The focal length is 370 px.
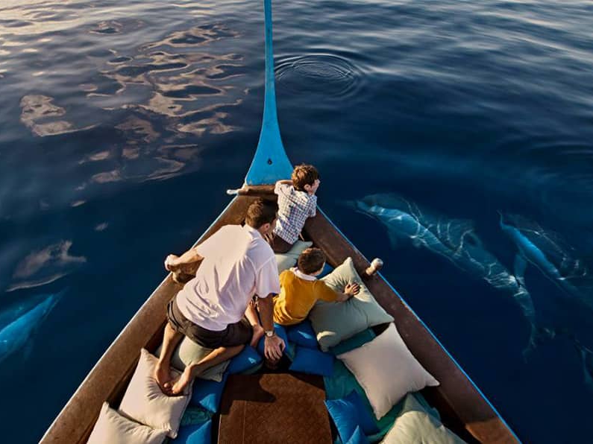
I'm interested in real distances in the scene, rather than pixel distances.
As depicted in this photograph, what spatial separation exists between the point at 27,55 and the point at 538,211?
889 inches

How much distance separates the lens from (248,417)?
14.6ft

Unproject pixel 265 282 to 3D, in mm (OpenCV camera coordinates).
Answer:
(-385, 708, 4348)

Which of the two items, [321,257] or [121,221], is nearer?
[321,257]

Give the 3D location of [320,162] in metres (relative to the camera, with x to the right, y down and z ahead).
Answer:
(0.68, -1.84, 11.81)

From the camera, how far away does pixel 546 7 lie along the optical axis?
2717 cm

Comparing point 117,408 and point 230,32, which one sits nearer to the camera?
point 117,408

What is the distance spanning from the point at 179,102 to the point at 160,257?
7.85 metres

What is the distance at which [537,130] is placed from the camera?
45.2ft

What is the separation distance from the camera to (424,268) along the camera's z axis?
8.80 m

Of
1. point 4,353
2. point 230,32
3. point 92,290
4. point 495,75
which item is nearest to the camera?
point 4,353

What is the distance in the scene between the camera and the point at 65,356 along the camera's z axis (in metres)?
6.55

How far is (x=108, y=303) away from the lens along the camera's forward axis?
7490 millimetres

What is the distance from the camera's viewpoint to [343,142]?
501 inches

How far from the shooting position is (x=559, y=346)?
24.9 feet

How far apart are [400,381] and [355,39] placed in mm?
18807

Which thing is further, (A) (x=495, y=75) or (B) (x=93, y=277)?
(A) (x=495, y=75)

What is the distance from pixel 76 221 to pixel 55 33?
17836 millimetres

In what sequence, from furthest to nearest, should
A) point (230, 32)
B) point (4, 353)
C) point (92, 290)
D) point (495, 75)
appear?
point (230, 32), point (495, 75), point (92, 290), point (4, 353)

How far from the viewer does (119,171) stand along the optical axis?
10620 millimetres

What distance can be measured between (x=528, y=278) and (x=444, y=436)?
5568mm

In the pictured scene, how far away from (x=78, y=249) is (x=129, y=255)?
126cm

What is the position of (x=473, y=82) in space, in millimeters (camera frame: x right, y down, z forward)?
(7258, -5841, 16574)
